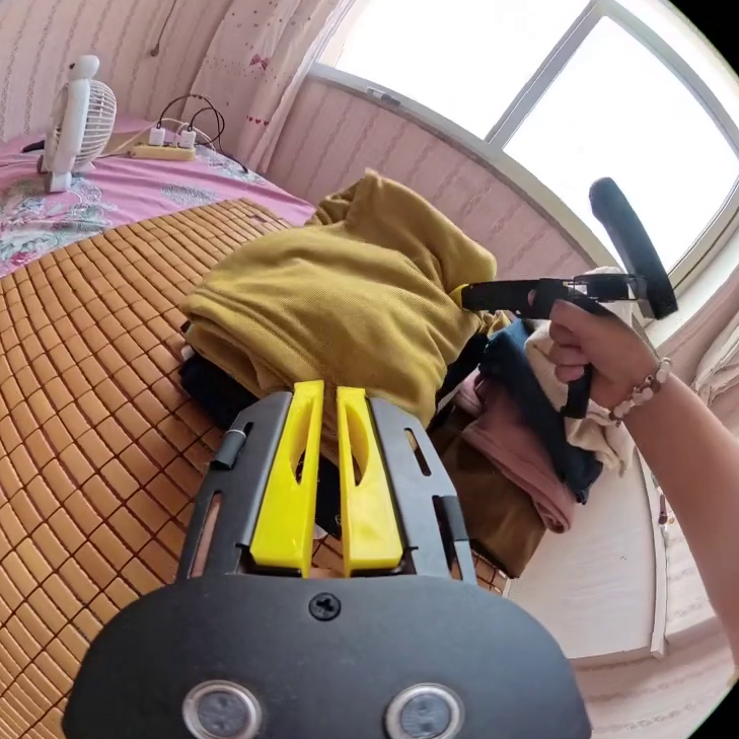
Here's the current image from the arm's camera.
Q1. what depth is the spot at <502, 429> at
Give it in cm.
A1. approximately 28.7 centimetres

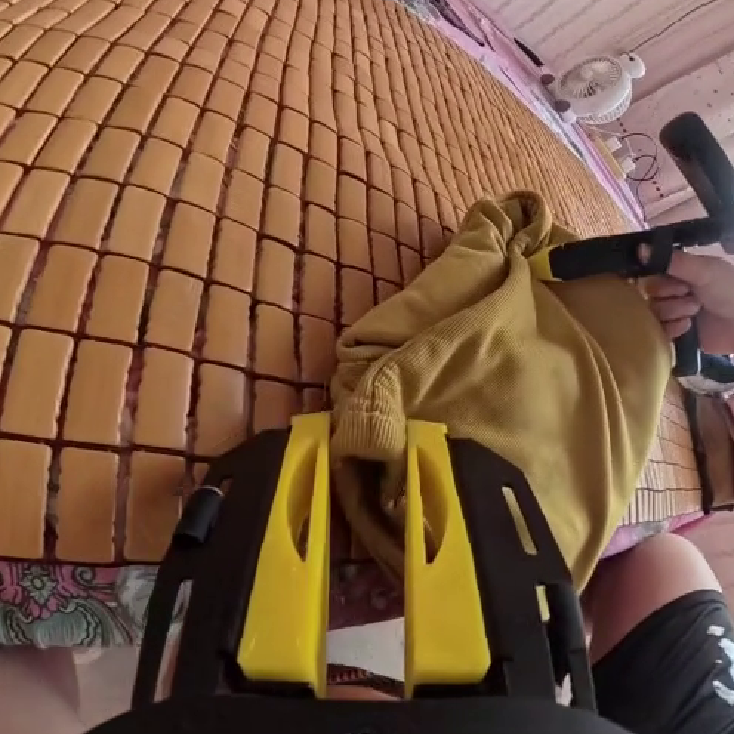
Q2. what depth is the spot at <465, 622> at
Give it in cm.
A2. approximately 6.2 centimetres

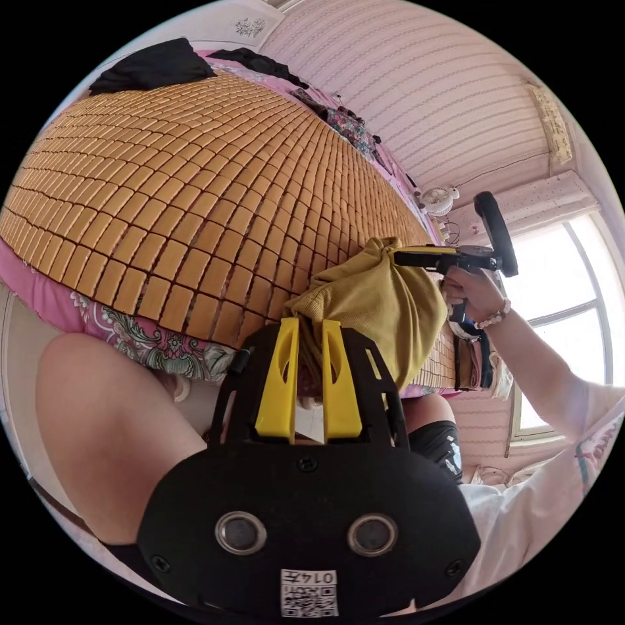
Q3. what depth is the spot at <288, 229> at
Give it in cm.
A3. approximately 20.9 centimetres

